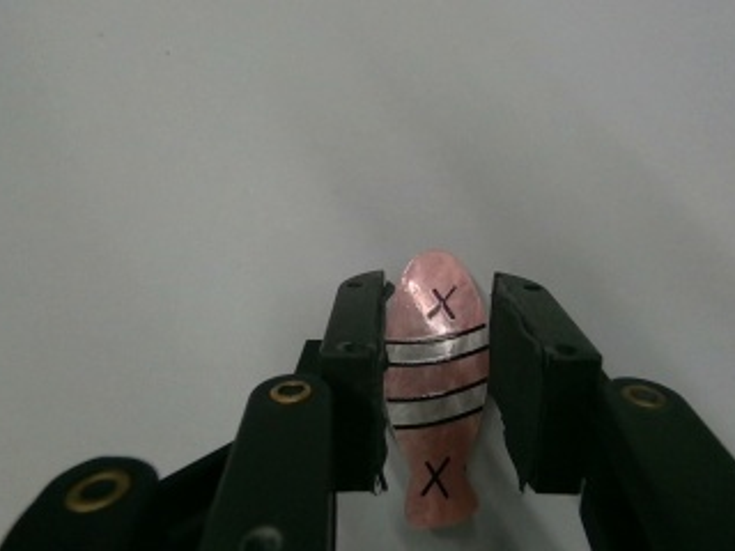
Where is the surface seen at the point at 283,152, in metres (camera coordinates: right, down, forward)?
(-0.022, -0.033, 0.135)

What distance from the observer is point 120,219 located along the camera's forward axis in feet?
0.430

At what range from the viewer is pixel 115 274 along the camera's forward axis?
0.125m

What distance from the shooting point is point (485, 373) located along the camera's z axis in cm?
9.1

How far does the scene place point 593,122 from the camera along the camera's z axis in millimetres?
132

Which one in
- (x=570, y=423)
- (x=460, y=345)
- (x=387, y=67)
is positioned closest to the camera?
(x=570, y=423)

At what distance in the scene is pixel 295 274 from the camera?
122 mm

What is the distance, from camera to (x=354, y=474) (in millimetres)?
73

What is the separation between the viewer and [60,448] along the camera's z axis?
0.111 meters

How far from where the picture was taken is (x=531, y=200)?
4.92 inches

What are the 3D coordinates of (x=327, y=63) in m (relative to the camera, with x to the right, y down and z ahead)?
(-0.011, -0.062, 0.145)

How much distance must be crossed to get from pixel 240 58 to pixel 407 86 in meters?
0.050

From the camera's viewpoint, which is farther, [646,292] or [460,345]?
[646,292]

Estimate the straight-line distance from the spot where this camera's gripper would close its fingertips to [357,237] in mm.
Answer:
26

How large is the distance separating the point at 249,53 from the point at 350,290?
94mm

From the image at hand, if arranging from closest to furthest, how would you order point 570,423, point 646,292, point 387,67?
point 570,423
point 646,292
point 387,67

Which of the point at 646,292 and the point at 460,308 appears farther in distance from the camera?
the point at 646,292

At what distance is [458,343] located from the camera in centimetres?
9.0

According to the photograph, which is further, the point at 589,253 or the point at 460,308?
the point at 589,253

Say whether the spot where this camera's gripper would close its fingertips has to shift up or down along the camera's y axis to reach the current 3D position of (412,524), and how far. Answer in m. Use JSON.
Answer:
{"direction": "down", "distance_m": 0.035}

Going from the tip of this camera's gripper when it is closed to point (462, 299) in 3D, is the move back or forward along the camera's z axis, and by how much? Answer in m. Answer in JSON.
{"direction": "back", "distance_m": 0.020}

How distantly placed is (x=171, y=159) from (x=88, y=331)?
49mm

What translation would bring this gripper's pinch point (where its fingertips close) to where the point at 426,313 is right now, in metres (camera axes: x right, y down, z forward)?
(-0.003, 0.001, -0.020)

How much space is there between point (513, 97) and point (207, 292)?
0.097 m

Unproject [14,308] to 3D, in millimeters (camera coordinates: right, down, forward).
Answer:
(-85, 8, 124)

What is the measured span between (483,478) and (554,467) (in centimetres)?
1.7

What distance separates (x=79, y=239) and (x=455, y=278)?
98 mm
